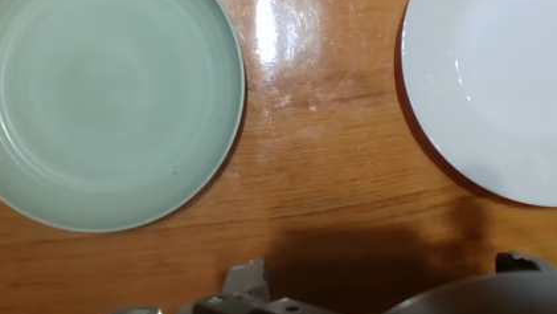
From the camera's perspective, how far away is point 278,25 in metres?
0.421

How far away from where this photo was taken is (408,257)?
1.418 ft

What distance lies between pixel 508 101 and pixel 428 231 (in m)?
0.107

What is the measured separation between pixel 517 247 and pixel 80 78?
332mm

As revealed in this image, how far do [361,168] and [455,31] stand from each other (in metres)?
0.115

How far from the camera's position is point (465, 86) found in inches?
16.34

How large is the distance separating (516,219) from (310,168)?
0.150 metres

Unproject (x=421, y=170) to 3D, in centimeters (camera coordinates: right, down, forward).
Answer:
(10.2, 0.9, 42.8)

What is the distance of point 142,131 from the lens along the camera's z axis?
422 millimetres

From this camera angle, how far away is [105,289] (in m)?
0.434

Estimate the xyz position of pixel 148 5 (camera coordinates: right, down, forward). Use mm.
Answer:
(-91, -106, 415)

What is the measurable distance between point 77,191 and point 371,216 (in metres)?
0.208

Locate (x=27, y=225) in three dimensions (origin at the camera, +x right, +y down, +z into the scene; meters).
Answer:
(-0.180, 0.049, 0.430)

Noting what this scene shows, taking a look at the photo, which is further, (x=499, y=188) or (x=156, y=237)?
(x=156, y=237)

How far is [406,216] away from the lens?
0.431m

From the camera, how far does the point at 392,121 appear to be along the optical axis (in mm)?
426

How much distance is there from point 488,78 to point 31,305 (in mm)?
361

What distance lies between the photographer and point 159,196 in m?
0.413

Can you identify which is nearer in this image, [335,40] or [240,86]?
[240,86]

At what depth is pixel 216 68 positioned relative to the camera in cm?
41.5

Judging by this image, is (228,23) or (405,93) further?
(405,93)
